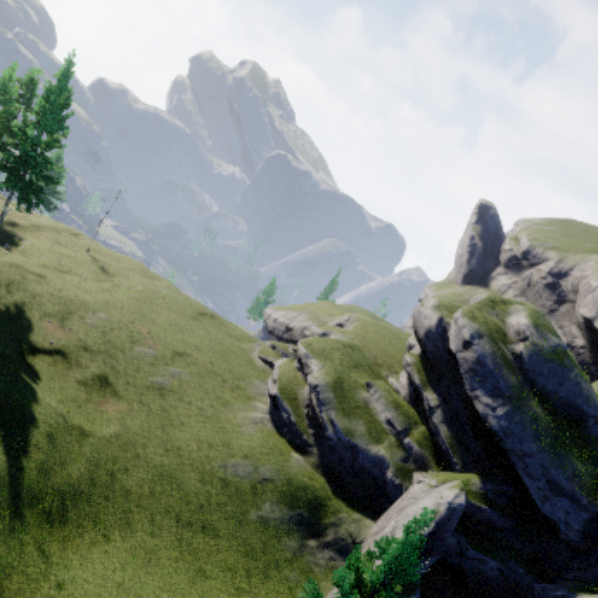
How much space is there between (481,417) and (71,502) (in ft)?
76.7

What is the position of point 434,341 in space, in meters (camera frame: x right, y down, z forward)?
(9.35, 3.14, 39.92)

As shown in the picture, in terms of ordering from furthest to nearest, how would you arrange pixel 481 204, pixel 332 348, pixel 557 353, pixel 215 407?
pixel 481 204
pixel 332 348
pixel 215 407
pixel 557 353

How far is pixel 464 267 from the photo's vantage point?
2892 inches

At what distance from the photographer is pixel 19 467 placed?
24.4m

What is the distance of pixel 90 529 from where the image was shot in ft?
83.3

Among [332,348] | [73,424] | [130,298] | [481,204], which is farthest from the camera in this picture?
[481,204]

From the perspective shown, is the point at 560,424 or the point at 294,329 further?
the point at 294,329

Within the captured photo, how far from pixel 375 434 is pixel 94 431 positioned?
18058 millimetres

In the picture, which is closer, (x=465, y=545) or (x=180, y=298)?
(x=465, y=545)

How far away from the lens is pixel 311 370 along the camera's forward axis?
4113 cm

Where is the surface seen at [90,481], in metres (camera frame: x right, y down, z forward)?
(-10.94, 9.59, 27.45)

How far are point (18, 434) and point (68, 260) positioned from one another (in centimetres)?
2790

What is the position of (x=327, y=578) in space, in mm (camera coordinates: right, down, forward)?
(1501, 15611, 30113)

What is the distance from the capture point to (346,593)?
14.1 meters

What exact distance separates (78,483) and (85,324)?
15.4 m

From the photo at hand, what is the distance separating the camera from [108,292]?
47.4 meters

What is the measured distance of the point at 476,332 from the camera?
119 feet

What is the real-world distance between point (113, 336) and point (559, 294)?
4749 cm

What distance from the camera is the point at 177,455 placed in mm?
32404

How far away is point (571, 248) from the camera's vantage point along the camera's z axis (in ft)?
221

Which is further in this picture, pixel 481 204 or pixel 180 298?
pixel 481 204

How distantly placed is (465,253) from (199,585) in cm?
5820
